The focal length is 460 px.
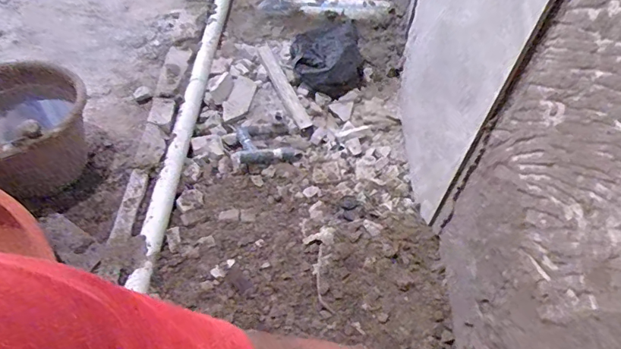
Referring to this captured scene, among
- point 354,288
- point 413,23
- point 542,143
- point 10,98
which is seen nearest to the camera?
point 542,143

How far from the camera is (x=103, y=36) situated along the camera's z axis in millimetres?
1601

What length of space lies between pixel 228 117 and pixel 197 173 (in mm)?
217

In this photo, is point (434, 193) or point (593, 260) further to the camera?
point (434, 193)

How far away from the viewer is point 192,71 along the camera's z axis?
131.0 cm

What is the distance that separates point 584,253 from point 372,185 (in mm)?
643

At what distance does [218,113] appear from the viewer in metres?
1.257

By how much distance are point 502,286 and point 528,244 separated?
90 millimetres

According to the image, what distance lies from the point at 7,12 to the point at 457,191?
67.29 inches

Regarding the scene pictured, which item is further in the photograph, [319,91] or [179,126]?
[319,91]

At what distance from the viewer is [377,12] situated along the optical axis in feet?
4.952

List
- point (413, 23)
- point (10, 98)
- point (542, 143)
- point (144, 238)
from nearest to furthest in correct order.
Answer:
point (542, 143) → point (144, 238) → point (10, 98) → point (413, 23)

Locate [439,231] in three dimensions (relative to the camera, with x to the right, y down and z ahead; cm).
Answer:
(26.4, 11.7, 93.1)

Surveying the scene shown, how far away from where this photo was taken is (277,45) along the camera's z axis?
4.896 ft

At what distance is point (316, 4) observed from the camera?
1.534 m

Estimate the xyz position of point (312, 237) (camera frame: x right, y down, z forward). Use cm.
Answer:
(0.4, 13.3, 96.8)

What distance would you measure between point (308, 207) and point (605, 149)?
2.204 ft

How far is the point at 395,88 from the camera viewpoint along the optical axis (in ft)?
4.550

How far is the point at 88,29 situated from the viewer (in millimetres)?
1635

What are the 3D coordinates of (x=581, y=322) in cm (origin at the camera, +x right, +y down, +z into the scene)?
(28.5, 15.6, 47.9)

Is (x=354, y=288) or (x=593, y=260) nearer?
(x=593, y=260)

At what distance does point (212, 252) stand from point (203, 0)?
1.037 metres

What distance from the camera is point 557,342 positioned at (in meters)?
0.513
